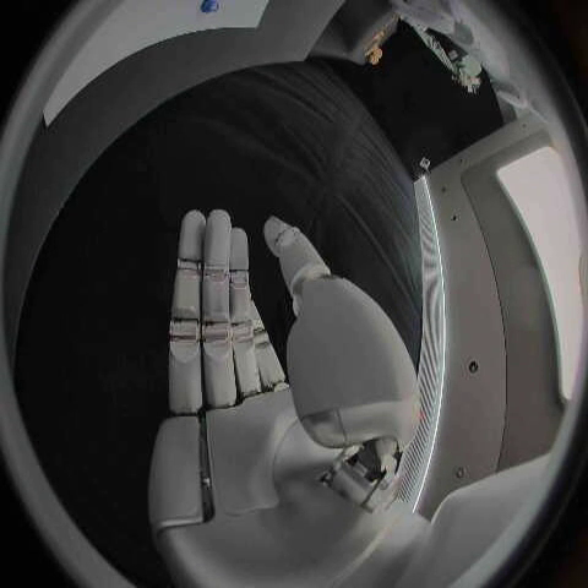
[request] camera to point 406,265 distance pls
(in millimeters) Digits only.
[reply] 1266
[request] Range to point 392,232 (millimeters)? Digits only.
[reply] 1219
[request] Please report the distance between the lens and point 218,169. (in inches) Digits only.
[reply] 22.2
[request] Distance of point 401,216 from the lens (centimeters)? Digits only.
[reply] 140.5
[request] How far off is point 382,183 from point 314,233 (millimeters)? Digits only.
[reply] 1149
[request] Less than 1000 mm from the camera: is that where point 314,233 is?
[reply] yes
